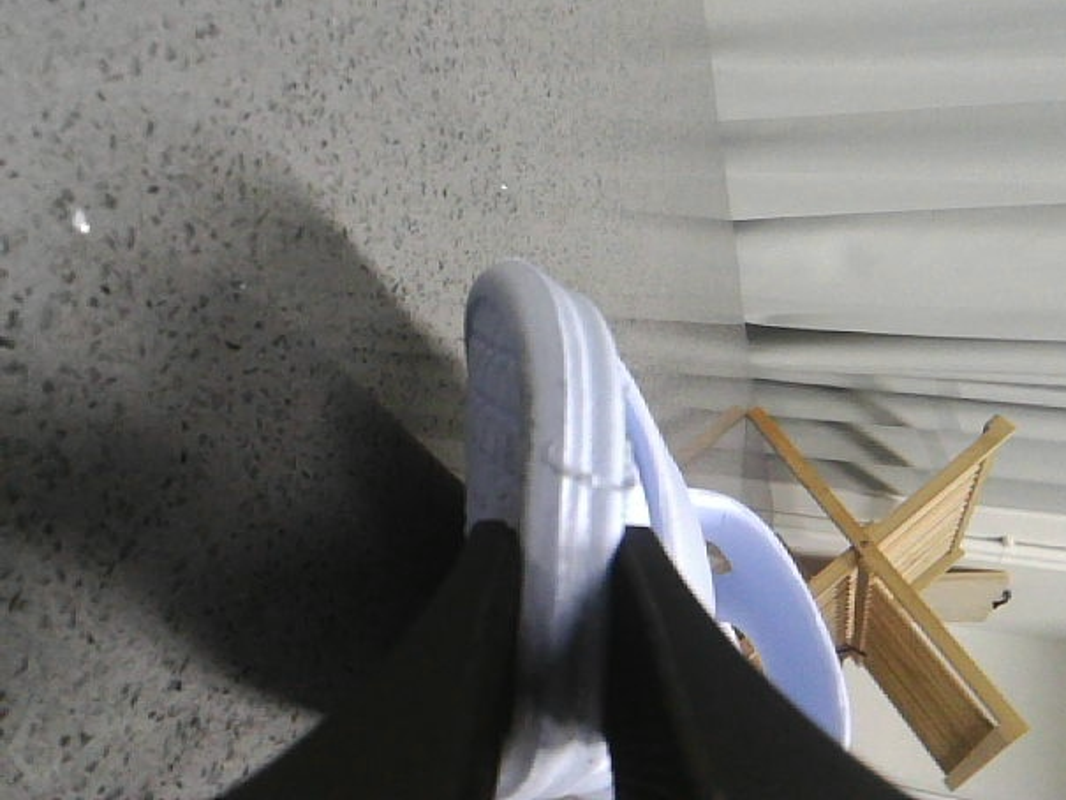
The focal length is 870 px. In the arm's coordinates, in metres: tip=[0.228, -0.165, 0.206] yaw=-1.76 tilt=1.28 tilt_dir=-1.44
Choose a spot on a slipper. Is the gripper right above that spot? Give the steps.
Slipper: at (548, 397)
Spot straight below the gripper: (68, 527)
Gap right in the image ≈ -0.008 m, after correcting for the viewing angle (in raw pixels, the point is right of the landing spot)
Gap up in the image ≈ 0.027 m
Image right, in the arm's axes = (cos(yaw), sin(yaw)) = (cos(-1.76), sin(-1.76)) = (-0.188, -0.982)
Image up, in the arm's axes = (-sin(yaw), cos(yaw)) = (0.982, -0.188)
Move = gap right × image right + gap up × image up = -0.008 × (-0.188, -0.982) + 0.027 × (0.982, -0.188) = (0.028, 0.003) m
Goal = tip + move = (0.228, -0.165) + (0.028, 0.003) = (0.256, -0.162) m
Length of the move = √(0.028² + 0.003²) = 0.028 m
Lined up (within 0.02 m)? 0.028 ≥ 0.02, so no
